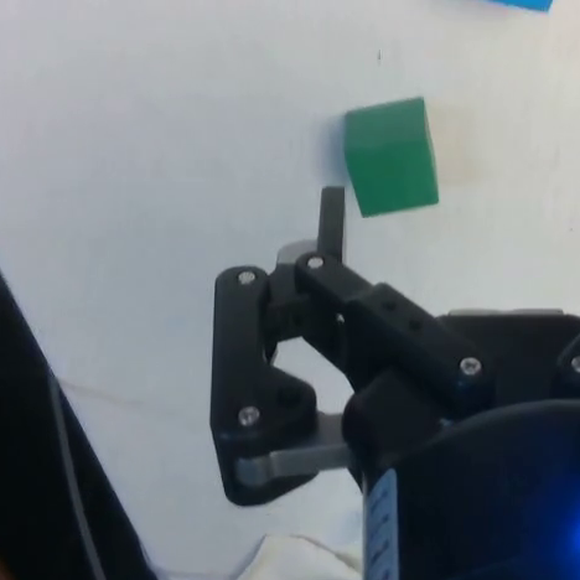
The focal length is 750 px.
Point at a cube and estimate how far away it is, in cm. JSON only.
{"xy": [388, 148], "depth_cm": 44.1}
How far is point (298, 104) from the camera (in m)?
0.478
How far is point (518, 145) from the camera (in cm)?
49.7
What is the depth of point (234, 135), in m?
0.493
